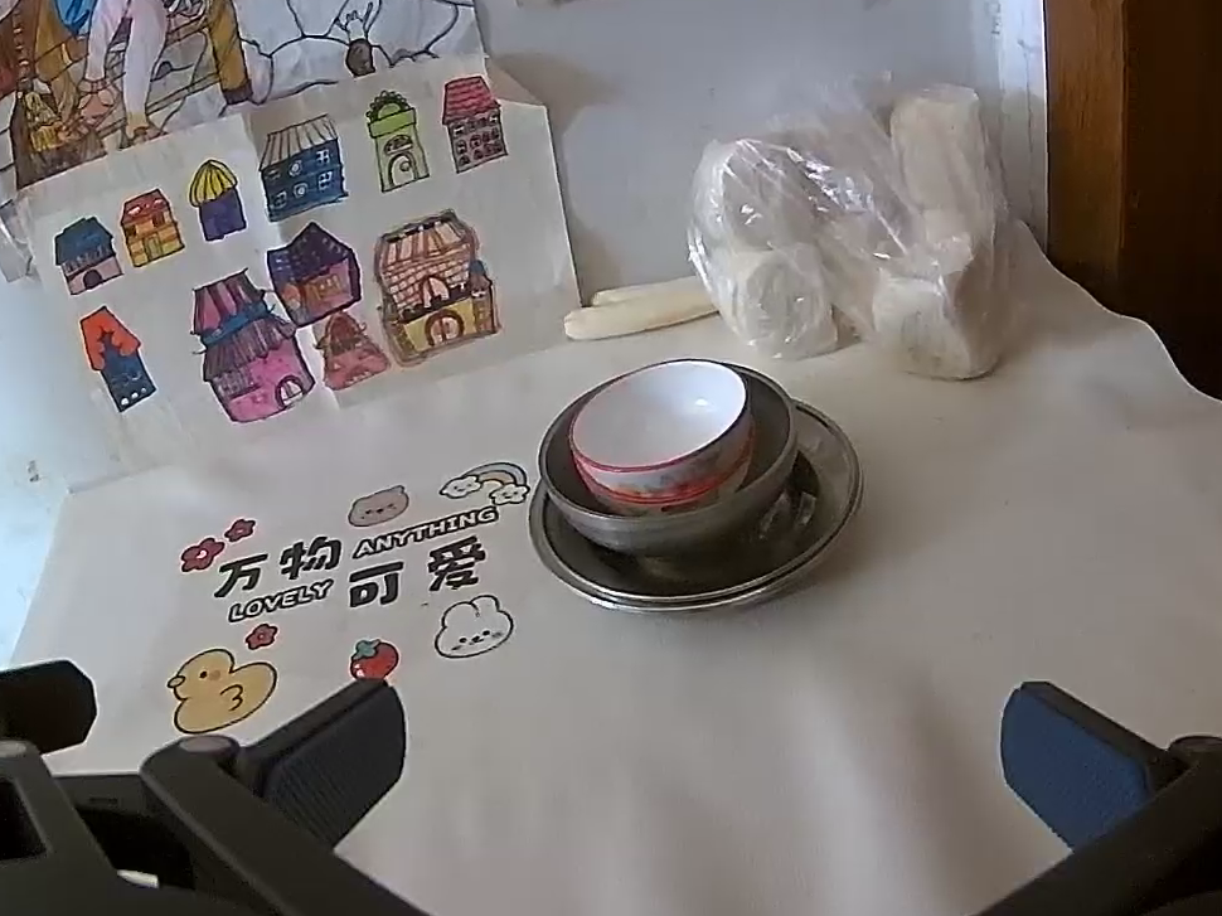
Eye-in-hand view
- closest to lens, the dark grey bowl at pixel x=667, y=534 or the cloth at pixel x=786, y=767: cloth
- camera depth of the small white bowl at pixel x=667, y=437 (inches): 17
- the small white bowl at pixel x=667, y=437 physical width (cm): 9
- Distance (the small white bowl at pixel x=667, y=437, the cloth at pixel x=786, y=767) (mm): 162
